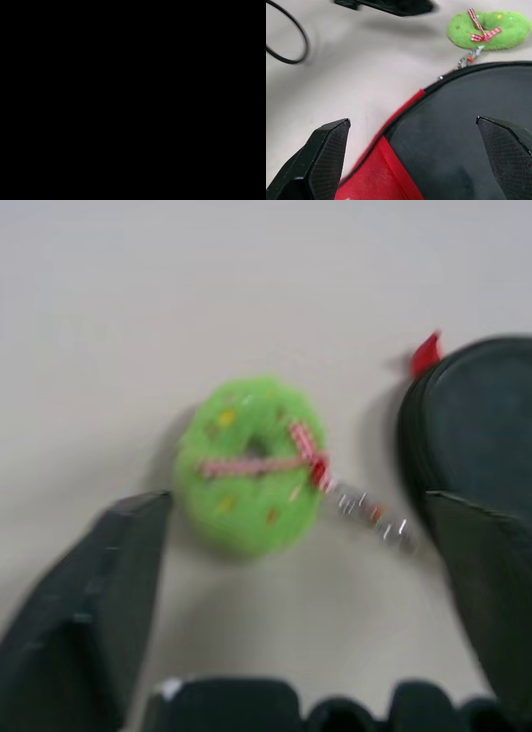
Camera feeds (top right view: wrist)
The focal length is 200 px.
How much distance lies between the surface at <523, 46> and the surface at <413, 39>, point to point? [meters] 0.125 meters
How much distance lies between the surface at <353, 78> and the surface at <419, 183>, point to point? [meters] 0.139 meters
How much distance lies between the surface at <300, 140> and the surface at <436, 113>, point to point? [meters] 0.135 meters
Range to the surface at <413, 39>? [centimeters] 24.9 centimeters
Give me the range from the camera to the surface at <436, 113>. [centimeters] 16.9 centimeters
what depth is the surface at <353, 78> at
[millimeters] 227 millimeters
